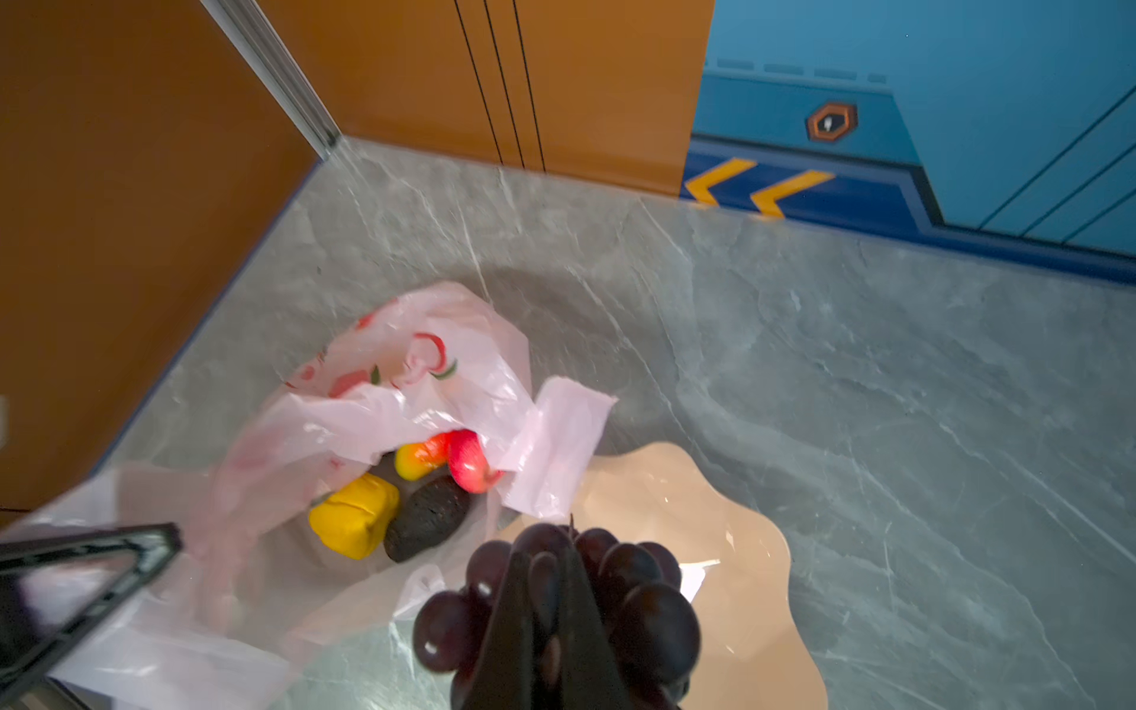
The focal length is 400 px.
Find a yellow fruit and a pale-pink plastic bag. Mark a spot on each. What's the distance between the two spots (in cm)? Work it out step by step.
Yellow fruit: pixel (349, 521), depth: about 35.8 cm
Pale-pink plastic bag: pixel (210, 642), depth: about 21.4 cm
Difference in the image plane: about 0.2 cm
Depth difference = 35.8 - 21.4 = 14.4 cm
Total distance = sqrt(difference in the image plane^2 + depth difference^2) = sqrt(0.2^2 + 14.4^2) = 14.4 cm
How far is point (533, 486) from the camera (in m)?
0.276
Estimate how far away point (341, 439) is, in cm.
30.8
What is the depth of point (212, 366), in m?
0.526
